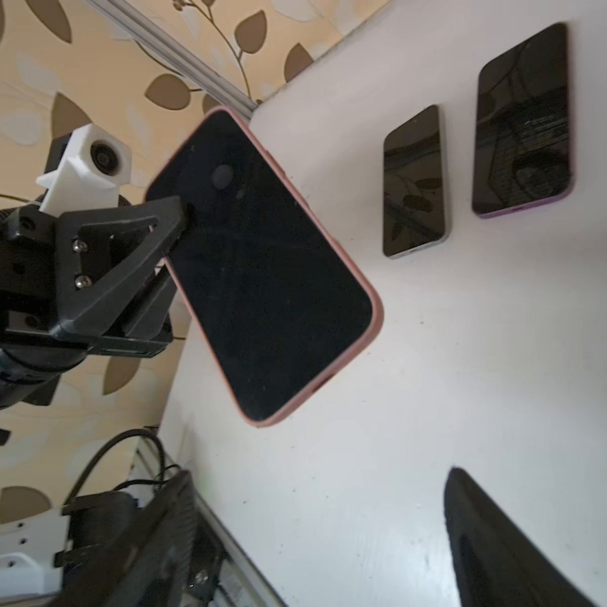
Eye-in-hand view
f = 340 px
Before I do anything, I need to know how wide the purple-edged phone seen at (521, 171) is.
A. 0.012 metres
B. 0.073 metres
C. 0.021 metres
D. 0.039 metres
B
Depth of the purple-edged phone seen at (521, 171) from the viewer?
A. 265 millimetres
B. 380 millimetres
A
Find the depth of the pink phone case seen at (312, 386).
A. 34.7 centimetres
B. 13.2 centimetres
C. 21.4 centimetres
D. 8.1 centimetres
B
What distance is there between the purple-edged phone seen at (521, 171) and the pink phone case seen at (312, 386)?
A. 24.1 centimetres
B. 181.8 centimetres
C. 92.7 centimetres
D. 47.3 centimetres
A
